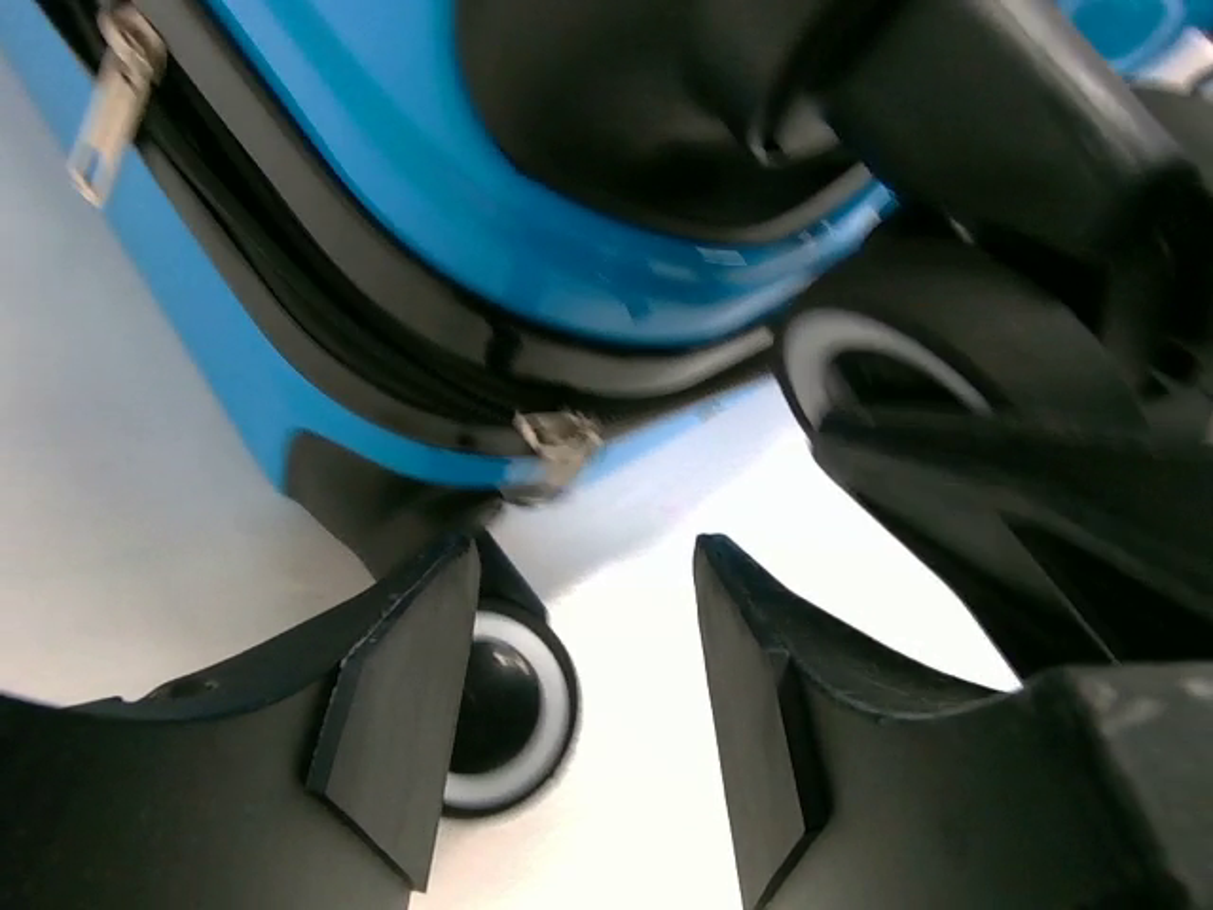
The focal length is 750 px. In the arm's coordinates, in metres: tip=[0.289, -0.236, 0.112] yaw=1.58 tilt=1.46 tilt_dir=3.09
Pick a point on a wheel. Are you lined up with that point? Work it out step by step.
Wheel: pixel (520, 655)
Where the gripper would land, going straight down: (435, 684)
Offset right in the image: about 0.017 m
Offset up in the image: about 0.004 m
Image right, in the arm's axes = (cos(yaw), sin(yaw)) = (cos(1.58), sin(1.58)) = (-0.009, 1.000)
Image up, in the arm's axes = (-sin(yaw), cos(yaw)) = (-1.000, -0.009)
Move = offset right * image right + offset up * image up = 0.017 * (-0.009, 1.000) + 0.004 * (-1.000, -0.009) = (-0.004, 0.017) m
Target = tip + move = (0.289, -0.236) + (-0.004, 0.017) = (0.285, -0.219) m
Length of the move = sqrt((-0.004)^2 + 0.017^2) = 0.017 m
Lined up (within 0.02 m)? 0.017 < 0.02, so yes
